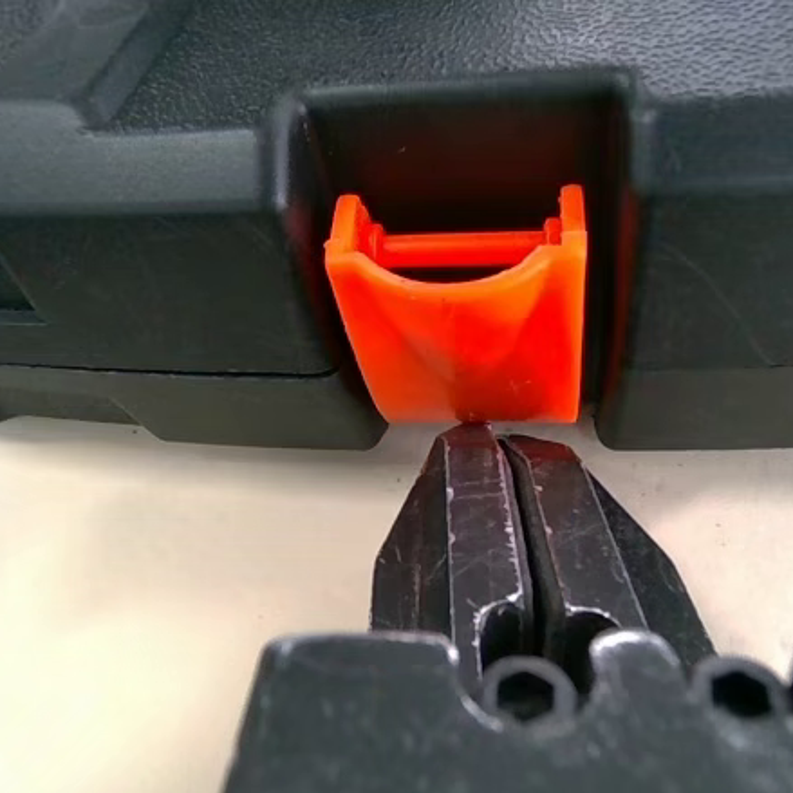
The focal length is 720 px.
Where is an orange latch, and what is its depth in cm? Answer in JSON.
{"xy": [452, 324], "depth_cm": 7.3}
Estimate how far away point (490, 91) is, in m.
0.068
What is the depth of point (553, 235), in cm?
7.3
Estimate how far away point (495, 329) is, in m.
0.074
